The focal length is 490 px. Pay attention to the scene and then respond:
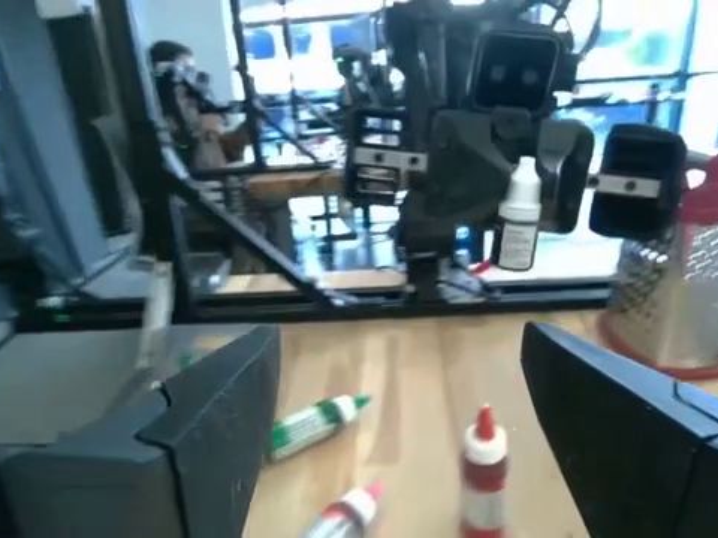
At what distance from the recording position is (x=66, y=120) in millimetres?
3237

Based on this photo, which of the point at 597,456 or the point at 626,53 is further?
the point at 626,53

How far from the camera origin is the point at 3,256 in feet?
2.35

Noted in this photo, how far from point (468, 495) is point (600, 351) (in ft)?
1.01

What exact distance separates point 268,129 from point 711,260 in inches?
65.48

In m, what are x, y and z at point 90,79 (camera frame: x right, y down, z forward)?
(-1.804, -1.273, 3.269)

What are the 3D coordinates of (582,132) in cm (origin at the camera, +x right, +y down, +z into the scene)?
(11.6, -7.1, 24.9)

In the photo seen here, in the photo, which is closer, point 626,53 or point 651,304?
point 651,304

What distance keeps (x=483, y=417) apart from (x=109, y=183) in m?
3.73

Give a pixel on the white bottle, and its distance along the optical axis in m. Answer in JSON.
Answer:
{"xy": [519, 214], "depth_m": 0.199}

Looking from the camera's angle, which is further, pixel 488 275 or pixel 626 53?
pixel 626 53

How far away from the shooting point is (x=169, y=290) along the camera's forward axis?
69.5 cm

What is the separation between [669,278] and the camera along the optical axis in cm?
51.2

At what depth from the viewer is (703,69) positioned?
3626mm

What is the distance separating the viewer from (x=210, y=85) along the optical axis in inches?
79.47

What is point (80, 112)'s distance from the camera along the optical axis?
3.33 meters

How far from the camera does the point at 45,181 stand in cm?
300.4

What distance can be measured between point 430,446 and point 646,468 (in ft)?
1.41
